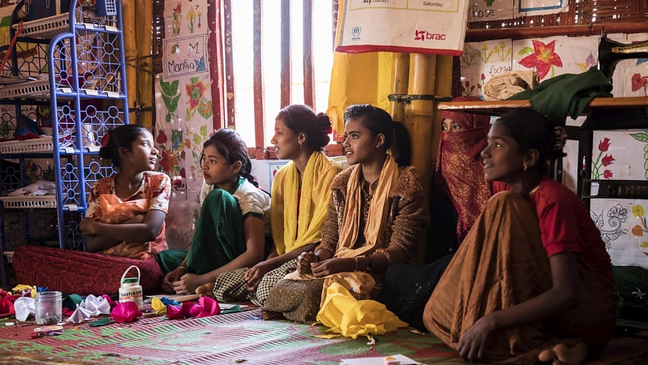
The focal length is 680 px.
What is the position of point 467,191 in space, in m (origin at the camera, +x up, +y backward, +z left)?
(-0.05, -3.69, -0.78)

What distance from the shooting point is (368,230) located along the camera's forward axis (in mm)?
3646

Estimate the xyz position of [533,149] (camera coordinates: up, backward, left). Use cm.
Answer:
(13, -268, -83)

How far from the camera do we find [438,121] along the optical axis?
407cm

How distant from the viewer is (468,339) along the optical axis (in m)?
2.57

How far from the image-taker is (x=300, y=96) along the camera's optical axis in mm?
4883

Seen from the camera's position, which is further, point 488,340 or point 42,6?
point 42,6

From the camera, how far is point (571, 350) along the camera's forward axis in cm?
250

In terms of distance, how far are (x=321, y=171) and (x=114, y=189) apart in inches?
60.9

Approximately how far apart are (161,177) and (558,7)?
2836 mm

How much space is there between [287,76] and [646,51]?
98.8 inches

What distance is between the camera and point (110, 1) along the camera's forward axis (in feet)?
17.3

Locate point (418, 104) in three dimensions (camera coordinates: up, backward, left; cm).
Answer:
(46, -398, -55)

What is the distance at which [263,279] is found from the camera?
3857 mm

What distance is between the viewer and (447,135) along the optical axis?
374 centimetres

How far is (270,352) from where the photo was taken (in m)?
2.86

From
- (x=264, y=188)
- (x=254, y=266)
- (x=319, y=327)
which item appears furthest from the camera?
(x=264, y=188)

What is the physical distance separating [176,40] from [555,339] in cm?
407

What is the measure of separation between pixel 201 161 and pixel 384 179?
1573 mm

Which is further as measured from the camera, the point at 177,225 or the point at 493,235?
the point at 177,225

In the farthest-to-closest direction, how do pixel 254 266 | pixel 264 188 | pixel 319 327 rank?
pixel 264 188
pixel 254 266
pixel 319 327

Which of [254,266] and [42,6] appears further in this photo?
[42,6]

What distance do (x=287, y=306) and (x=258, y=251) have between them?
850mm
